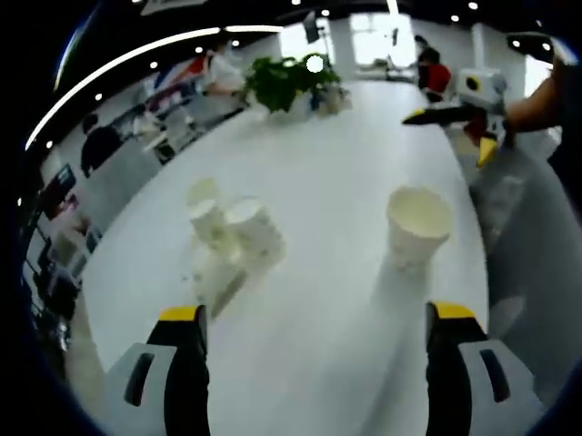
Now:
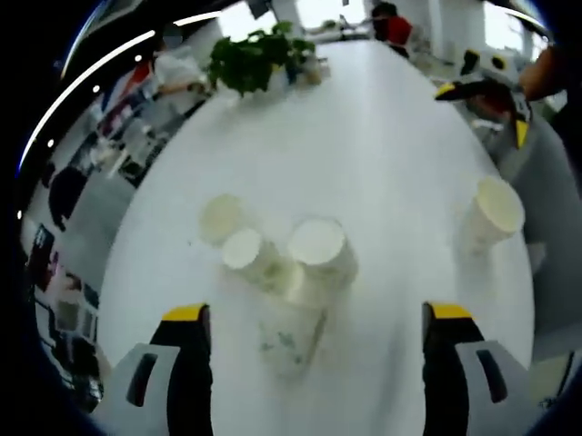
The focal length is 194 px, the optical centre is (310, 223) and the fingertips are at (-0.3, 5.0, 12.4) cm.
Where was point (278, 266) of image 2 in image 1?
[222, 232]
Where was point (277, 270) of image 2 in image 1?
[221, 235]
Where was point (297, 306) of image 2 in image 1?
[226, 263]
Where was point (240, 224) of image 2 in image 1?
[209, 195]
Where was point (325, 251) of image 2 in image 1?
[243, 217]
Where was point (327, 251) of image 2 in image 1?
[244, 217]
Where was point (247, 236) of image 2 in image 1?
[208, 201]
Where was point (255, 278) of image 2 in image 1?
[204, 235]
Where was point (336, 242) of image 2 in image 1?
[251, 213]
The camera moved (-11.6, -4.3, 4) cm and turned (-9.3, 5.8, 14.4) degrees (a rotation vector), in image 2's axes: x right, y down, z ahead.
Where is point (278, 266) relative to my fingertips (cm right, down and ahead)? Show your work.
Match in image 1: (222, 232)
Lens distortion: too large to triangulate
Estimated depth ≈ 21.6 cm
Right of the camera ≈ -3.7 cm
Down from the camera ≈ 4.9 cm
Offset = (right, down, depth) - fingertips = (-3.7, 4.9, 21.6) - (-0.3, 5.0, 12.4) = (-3.4, -0.1, 9.2) cm
Is that point where the fingertips would close? no
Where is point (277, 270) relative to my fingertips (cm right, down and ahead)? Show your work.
Match in image 1: (221, 235)
Lens distortion: too large to triangulate
Estimated depth ≈ 21.5 cm
Right of the camera ≈ -3.8 cm
Down from the camera ≈ 5.3 cm
Offset = (right, down, depth) - fingertips = (-3.8, 5.3, 21.5) - (-0.3, 5.0, 12.4) = (-3.5, 0.3, 9.1) cm
Is that point where the fingertips would close? no
